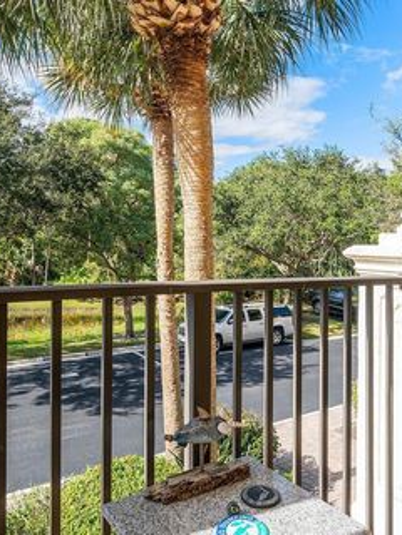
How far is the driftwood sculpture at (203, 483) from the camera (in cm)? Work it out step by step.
Edges: (146, 498), (248, 464)
Physical size ≈ 24.5 cm
Apparent size = √((248 − 146)² + (498 − 464)²) = 108 px
Focal length ≈ 490 px
Depth = focal length × physical size ÷ apparent size = 490 × 24.5 ÷ 108 = 111.2 cm
